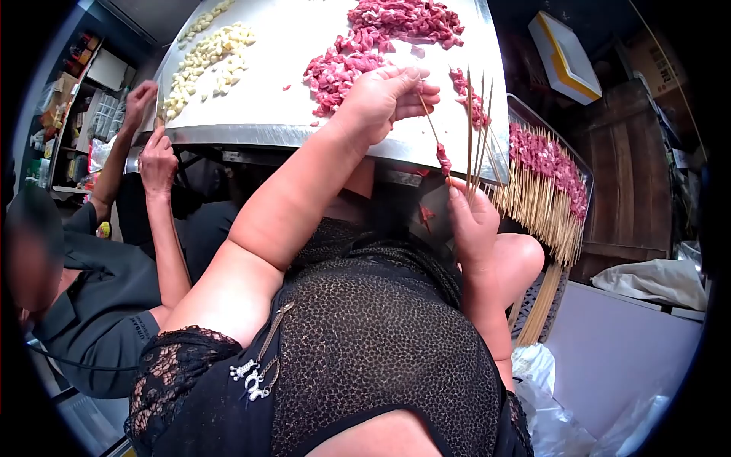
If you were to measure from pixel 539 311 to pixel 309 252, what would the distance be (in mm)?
768

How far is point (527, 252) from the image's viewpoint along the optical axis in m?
0.377

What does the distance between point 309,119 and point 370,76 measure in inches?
5.63

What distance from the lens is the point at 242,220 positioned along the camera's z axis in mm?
255

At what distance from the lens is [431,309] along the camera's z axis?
0.810 ft

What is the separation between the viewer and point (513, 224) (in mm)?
515

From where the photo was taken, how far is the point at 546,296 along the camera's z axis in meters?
0.586

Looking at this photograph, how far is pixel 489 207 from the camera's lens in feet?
0.904

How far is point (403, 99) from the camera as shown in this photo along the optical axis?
0.267m

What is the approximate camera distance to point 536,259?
0.374 m

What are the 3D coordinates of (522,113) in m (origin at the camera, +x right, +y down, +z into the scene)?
(0.549, -0.370, 0.601)

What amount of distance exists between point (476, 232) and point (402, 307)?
13.2cm

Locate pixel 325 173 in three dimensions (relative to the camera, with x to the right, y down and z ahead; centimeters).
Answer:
(-4.1, -5.2, 25.2)

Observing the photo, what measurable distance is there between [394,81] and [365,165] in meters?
0.193

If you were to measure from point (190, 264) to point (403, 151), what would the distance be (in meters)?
0.436

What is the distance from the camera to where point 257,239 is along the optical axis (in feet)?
0.811

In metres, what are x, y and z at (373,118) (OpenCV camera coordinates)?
(0.012, -0.108, 0.230)
